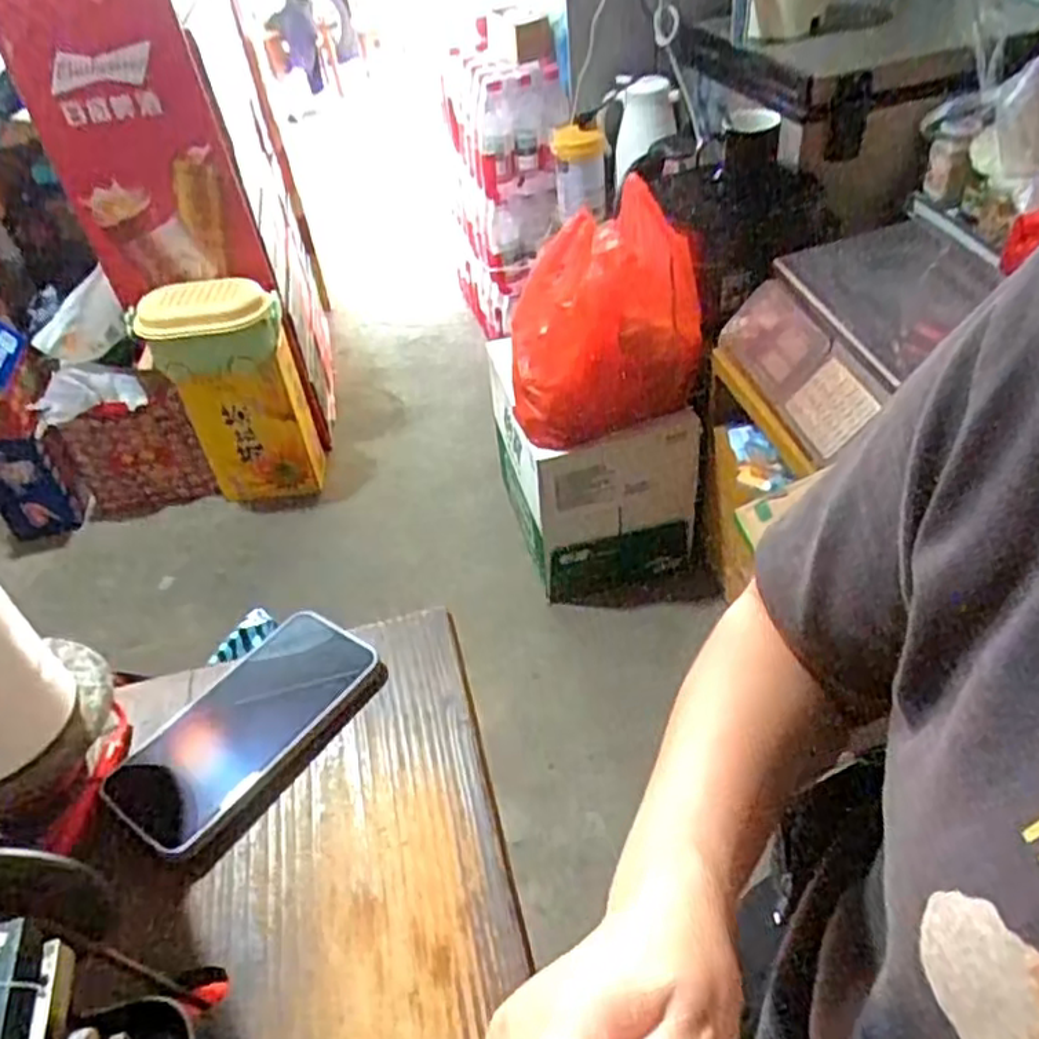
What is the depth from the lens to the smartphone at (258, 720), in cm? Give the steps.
Opposite edges: (138, 838), (349, 630)
Real size across the line of sight: about 16.6 cm
Apparent size = sqrt((349 - 138)^2 + (838 - 630)^2) = 296 px
Focal length: about 840 px
Distance = focal length * real size / apparent size = 840 * 16.6 / 296 = 47.1 cm
